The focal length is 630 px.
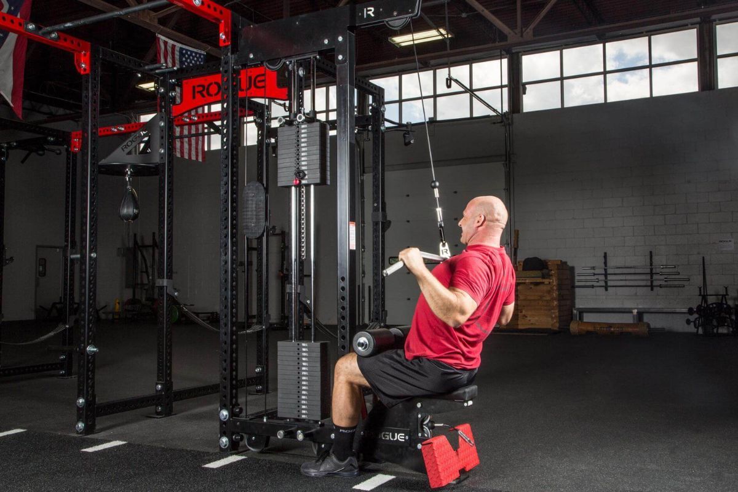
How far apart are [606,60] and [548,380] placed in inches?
299

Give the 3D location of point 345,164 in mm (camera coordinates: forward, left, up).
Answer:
(3057, 115, 395)

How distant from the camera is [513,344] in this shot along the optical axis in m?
9.20

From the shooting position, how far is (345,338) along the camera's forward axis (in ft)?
10.2

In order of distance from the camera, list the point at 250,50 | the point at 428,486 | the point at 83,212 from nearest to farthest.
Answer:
1. the point at 428,486
2. the point at 250,50
3. the point at 83,212

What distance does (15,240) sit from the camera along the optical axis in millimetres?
13977

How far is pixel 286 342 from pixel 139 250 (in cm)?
1288

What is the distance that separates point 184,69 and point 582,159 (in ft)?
28.2

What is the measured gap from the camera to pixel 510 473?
3109 mm

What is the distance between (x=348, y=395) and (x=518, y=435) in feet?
4.74

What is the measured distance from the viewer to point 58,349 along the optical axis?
6246mm

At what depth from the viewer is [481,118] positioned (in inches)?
477

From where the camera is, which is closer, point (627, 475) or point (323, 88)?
point (627, 475)

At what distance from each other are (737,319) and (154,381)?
8.73 meters

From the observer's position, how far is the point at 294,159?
3236 millimetres

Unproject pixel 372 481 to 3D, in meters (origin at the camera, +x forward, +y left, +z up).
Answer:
(2.95, -0.02, -1.10)

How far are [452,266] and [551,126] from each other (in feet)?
31.8

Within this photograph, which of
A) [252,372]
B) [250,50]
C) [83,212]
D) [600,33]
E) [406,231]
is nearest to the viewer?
[250,50]

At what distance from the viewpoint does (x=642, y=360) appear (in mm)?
7234

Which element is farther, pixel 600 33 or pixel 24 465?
pixel 600 33

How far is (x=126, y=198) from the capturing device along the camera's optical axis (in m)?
4.39

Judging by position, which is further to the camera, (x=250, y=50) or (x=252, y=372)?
(x=252, y=372)

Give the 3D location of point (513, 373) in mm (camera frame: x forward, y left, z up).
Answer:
(6344, -1458, -1285)
